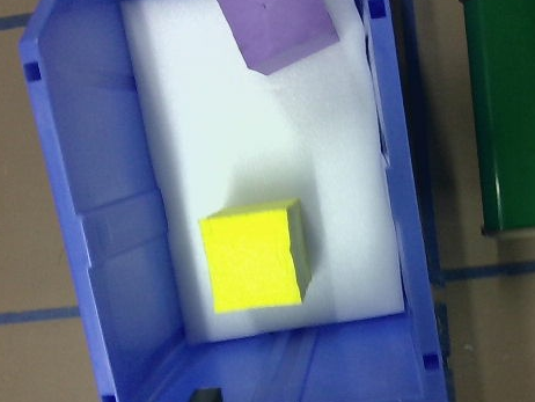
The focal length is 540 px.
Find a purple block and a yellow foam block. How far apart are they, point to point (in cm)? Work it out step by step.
Purple block: at (272, 5), depth ≈ 32.2 cm
Yellow foam block: at (254, 242), depth ≈ 34.5 cm
Offset across the image ≈ 14.5 cm
Depth offset = 34.5 - 32.2 = 2.3 cm
Distance = √(offset across the image² + depth offset²) = √(14.5² + 2.3²) = 14.7 cm
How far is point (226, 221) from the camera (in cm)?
34.5
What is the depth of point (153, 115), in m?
0.398
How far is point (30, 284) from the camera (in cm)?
46.1
